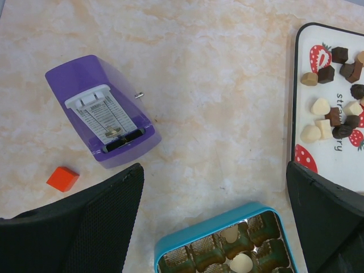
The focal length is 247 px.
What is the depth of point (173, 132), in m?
0.39
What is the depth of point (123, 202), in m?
0.12
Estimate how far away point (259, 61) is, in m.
0.43
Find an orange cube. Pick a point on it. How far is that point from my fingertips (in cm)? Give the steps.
Where the fingertips would meet: at (214, 168), depth ≈ 14.9 cm
Orange cube: at (62, 178), depth ≈ 32.0 cm
Forward = object depth - fingertip depth = 32.0 - 14.9 = 17.1 cm
Right of the fingertips ≈ -20.0 cm
Down from the fingertips ≈ 3.6 cm
Distance = √(forward² + right² + down²) = √(17.1² + (-20.0)² + 3.6²) = 26.6 cm
